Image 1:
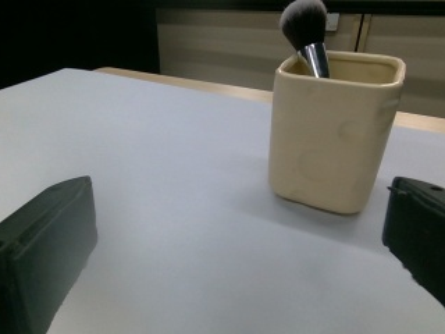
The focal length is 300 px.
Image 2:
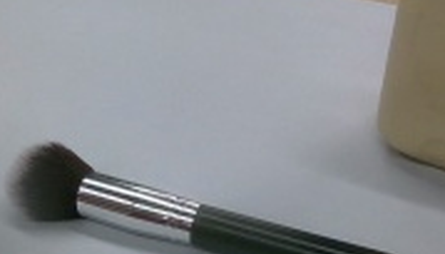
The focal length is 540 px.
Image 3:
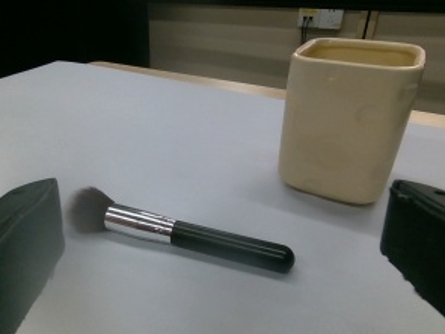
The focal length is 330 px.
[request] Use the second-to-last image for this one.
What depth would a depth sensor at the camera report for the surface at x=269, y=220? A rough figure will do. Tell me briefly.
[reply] Estimated at 9 inches.
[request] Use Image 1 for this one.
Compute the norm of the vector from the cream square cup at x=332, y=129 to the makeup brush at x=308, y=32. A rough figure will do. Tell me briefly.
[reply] 3 inches or so.
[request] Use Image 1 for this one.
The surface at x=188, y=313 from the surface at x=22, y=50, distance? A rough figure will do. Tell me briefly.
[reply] About 43 inches, straight-line.
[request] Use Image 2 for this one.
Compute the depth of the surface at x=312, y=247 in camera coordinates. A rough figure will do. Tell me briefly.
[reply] Close to 8 inches.
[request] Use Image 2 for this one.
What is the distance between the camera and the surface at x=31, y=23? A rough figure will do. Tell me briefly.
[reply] Looks like 16 inches.
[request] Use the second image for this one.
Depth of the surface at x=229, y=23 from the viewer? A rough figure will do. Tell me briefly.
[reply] Roughly 16 inches from the viewpoint.
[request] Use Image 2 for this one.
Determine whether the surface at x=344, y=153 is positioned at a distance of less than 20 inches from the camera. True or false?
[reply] true
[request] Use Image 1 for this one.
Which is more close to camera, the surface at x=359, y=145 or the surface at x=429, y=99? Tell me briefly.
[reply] It looks like the surface at x=359, y=145 is nearer.
